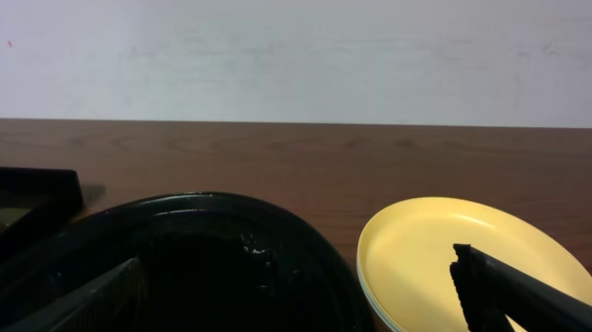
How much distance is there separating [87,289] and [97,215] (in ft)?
1.102

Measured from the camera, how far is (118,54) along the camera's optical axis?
59.4 centimetres

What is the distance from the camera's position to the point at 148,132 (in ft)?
1.980

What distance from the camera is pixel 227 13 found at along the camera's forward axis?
535 millimetres

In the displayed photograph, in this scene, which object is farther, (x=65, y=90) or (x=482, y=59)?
(x=65, y=90)

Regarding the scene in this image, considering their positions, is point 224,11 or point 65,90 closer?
point 224,11

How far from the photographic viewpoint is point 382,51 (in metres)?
0.540

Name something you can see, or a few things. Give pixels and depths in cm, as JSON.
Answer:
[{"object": "tray", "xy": [199, 262], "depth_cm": 31.3}]

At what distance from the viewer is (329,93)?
586 millimetres

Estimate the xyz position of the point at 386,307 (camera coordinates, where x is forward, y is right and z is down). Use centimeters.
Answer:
(25.8, 7.5, 11.8)

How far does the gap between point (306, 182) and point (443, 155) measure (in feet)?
0.745

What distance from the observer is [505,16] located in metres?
0.495

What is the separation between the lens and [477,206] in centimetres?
33.1

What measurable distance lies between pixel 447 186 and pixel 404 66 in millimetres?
241

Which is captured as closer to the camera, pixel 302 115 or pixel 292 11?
pixel 292 11

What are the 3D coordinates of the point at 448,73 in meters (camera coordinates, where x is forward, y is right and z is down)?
(0.547, 0.269, -0.164)

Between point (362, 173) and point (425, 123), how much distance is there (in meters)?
0.228

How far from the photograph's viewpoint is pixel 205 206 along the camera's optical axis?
0.374 metres
